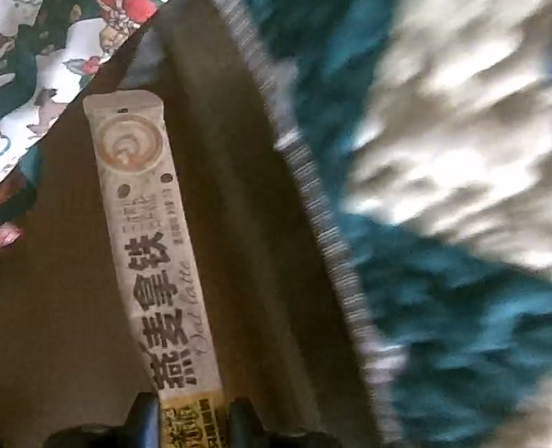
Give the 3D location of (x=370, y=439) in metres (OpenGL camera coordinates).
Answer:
(0.077, -0.163, -0.377)

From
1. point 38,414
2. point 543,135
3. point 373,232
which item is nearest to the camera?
point 543,135

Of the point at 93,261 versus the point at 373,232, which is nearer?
the point at 373,232

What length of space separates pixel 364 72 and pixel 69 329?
0.992ft

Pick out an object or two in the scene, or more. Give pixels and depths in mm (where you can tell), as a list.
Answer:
- teal-and-cream shag rug (525, 121): 192 mm
- white Christmas-print cloth bag (10, 15)
- long cream oat-latte sachet (151, 256): 132 mm

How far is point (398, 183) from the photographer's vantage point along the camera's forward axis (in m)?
0.249

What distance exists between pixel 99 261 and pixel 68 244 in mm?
31

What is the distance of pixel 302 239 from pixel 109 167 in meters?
0.278

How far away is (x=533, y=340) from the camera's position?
0.671 ft

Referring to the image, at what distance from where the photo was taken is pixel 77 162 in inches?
17.45

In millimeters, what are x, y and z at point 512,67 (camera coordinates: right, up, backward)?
(97, 65, -191)

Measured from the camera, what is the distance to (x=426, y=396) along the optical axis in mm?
265

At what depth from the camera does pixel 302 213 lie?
1.315 feet

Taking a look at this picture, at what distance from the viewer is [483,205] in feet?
0.706

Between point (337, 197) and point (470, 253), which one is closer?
point (470, 253)

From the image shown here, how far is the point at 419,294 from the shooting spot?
0.257 meters

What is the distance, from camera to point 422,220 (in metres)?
0.244

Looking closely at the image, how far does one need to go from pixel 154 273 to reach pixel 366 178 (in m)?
0.161
